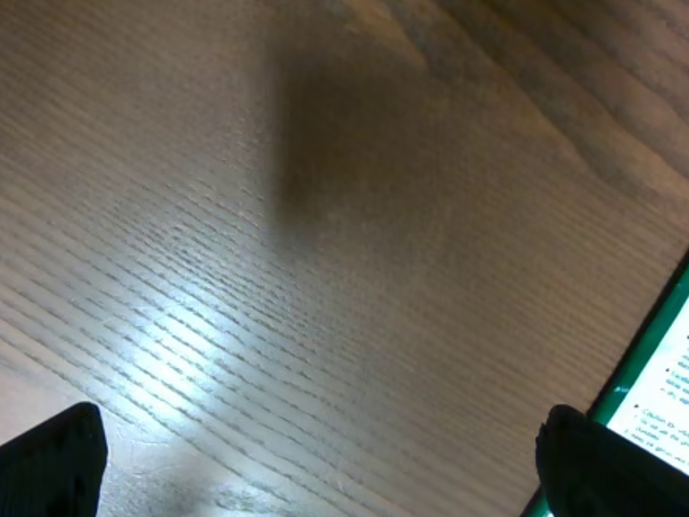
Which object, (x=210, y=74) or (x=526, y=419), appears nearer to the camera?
(x=210, y=74)

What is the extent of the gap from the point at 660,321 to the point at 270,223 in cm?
16.2

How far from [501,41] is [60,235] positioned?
0.605 ft

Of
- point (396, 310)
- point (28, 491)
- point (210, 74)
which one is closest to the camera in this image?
point (28, 491)

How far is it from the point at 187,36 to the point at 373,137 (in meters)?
0.08

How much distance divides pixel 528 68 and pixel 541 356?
0.12 metres

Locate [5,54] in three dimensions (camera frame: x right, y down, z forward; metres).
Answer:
(-0.125, -0.076, 0.179)

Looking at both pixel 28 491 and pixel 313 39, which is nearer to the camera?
pixel 28 491

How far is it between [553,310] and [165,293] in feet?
0.52

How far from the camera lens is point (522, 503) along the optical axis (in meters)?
0.23

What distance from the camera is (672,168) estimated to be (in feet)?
0.67

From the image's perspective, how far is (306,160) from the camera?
19.4 cm

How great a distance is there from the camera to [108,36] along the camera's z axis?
0.594 ft

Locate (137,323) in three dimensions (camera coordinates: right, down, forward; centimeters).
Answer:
(-8.3, 2.6, 20.0)

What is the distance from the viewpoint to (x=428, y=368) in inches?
8.34

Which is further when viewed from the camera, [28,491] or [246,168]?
[246,168]

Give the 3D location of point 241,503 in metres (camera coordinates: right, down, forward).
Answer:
(-0.044, 0.105, 0.217)

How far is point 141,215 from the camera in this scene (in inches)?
7.59

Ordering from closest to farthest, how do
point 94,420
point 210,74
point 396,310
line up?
1. point 94,420
2. point 210,74
3. point 396,310

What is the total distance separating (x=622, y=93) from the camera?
0.20 m

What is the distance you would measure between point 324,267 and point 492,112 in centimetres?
8.7

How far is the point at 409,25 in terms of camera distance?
0.618 feet

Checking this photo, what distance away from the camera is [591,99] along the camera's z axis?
19.8 cm
